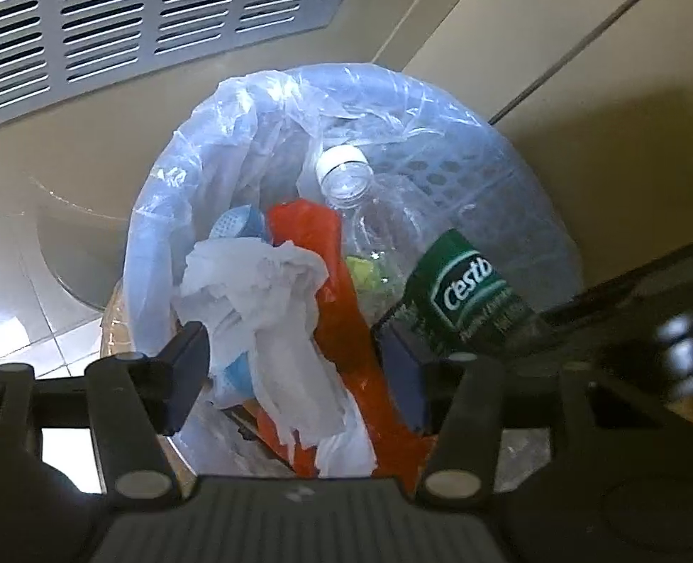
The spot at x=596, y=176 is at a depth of 0.27m.
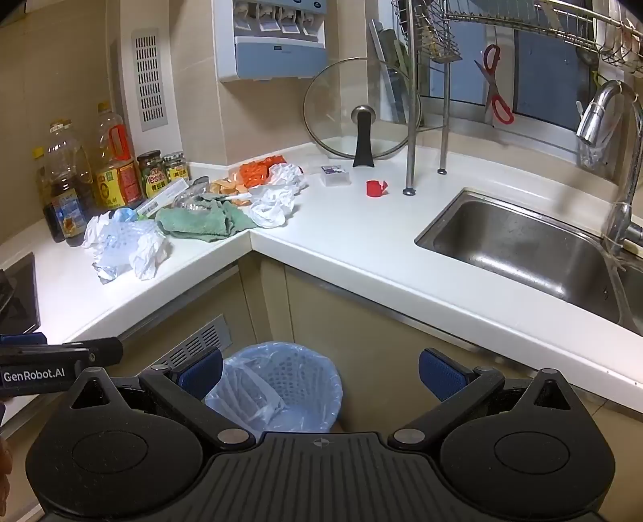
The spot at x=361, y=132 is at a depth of 0.74m.
